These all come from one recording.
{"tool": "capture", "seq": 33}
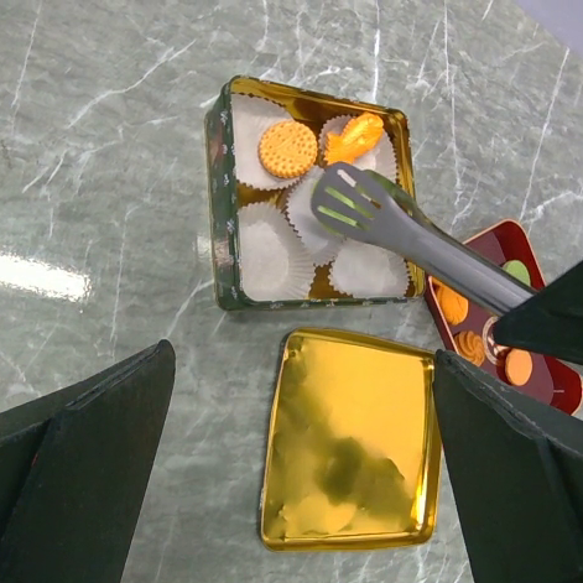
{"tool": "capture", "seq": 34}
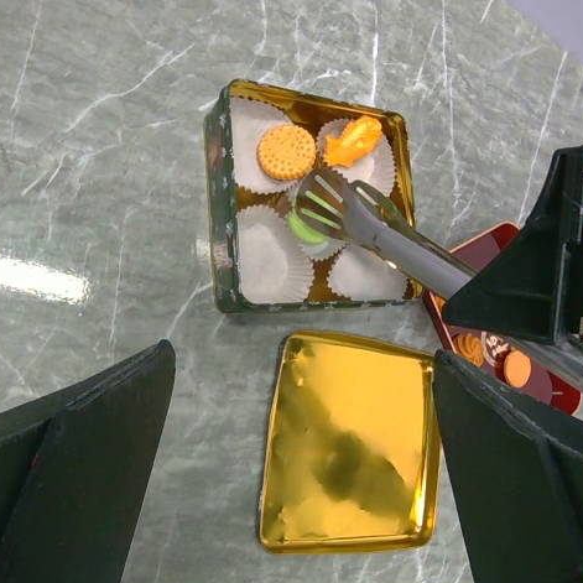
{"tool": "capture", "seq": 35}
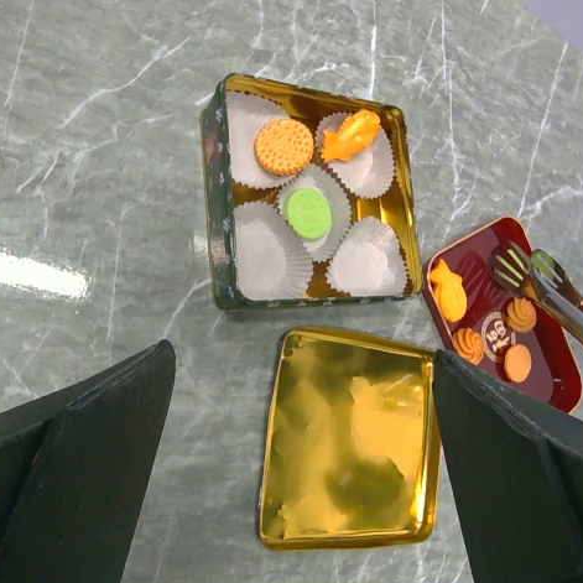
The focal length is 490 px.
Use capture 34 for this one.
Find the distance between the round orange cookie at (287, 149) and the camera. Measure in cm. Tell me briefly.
I'd say 40.0 centimetres.
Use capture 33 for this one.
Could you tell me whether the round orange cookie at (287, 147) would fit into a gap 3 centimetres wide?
no
